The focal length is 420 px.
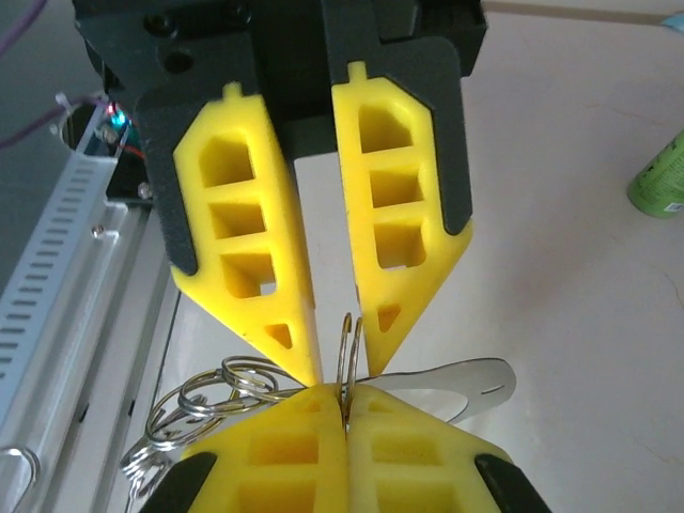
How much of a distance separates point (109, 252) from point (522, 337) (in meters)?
0.33

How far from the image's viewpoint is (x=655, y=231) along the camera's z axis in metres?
0.39

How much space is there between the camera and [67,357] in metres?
0.29

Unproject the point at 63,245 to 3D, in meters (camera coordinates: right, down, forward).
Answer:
(-0.225, -0.009, 0.339)

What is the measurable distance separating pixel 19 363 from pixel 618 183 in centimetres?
53.5

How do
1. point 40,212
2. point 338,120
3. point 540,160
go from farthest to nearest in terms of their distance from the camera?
point 540,160
point 40,212
point 338,120

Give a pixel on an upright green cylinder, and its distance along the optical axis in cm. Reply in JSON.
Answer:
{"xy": [663, 176], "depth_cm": 36.5}

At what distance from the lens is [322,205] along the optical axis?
377 mm

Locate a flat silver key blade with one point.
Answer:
(470, 379)

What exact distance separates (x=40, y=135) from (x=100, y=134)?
8.1 cm

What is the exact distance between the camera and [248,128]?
8.7 cm

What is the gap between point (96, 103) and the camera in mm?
419

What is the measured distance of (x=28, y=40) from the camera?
1.543ft

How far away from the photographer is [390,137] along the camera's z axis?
0.308ft

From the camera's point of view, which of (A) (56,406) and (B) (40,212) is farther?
(B) (40,212)

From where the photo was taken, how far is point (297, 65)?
0.341 ft

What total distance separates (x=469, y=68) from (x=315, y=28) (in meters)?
0.05

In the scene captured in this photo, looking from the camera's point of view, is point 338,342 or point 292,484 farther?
point 338,342

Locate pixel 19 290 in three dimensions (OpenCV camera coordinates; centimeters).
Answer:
(-24.4, 2.6, 31.7)
